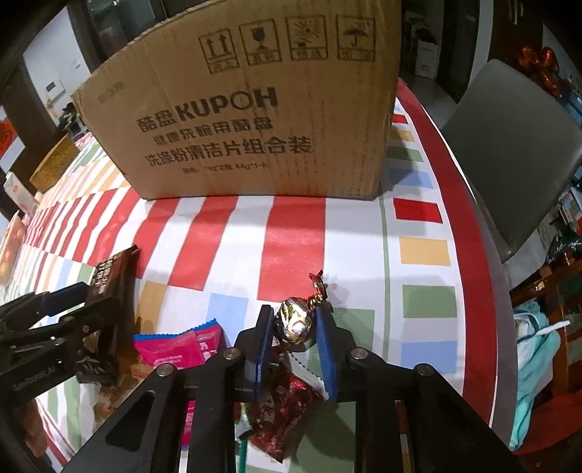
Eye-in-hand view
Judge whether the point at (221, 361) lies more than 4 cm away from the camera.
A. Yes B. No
A
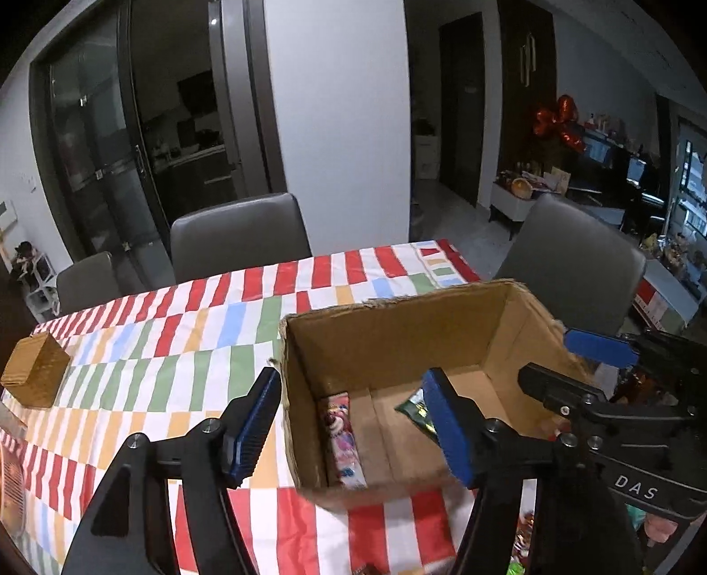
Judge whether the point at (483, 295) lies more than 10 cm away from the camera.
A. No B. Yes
B
